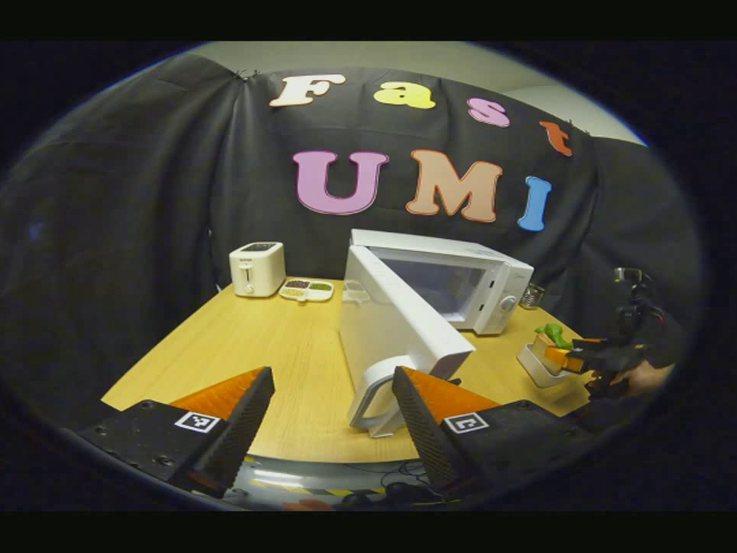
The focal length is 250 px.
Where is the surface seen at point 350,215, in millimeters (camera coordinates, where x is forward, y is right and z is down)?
(796, -57, -232)

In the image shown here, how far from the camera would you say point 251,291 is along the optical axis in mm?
640

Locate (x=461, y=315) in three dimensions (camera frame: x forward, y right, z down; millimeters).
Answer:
(602, 244, 112)

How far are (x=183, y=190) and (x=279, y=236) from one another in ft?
1.300

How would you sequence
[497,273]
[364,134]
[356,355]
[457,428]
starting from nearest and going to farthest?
[457,428]
[356,355]
[497,273]
[364,134]

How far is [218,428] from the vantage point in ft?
0.193

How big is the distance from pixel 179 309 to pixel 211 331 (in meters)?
0.369

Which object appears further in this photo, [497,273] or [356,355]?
[497,273]

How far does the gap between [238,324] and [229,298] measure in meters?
0.172

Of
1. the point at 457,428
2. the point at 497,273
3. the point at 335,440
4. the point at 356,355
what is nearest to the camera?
the point at 457,428

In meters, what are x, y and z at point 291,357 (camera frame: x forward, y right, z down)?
(0.424, -0.143, 0.175)

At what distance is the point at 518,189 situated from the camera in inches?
29.32

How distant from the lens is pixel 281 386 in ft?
1.126

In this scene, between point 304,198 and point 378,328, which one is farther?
point 304,198

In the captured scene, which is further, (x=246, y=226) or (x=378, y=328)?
(x=246, y=226)

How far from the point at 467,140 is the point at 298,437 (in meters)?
0.987

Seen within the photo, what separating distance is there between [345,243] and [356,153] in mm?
355

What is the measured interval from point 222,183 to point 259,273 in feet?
1.394

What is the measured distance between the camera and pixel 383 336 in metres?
0.263

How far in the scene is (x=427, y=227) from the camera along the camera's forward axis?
0.820 meters

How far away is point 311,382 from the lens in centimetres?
36.7

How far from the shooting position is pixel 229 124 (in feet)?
1.982

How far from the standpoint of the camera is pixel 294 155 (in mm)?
690
